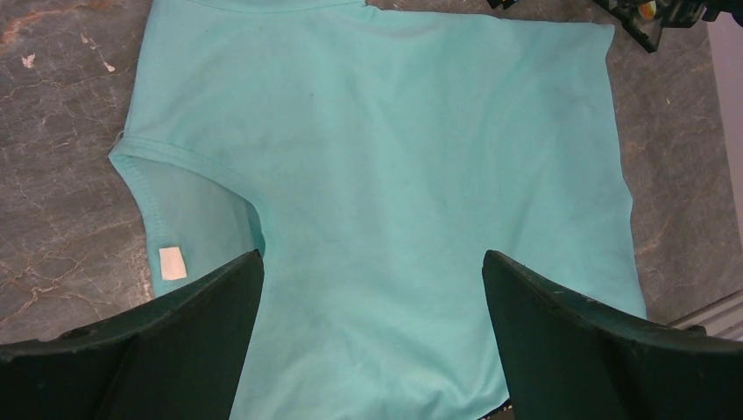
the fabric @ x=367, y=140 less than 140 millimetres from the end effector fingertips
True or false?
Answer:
False
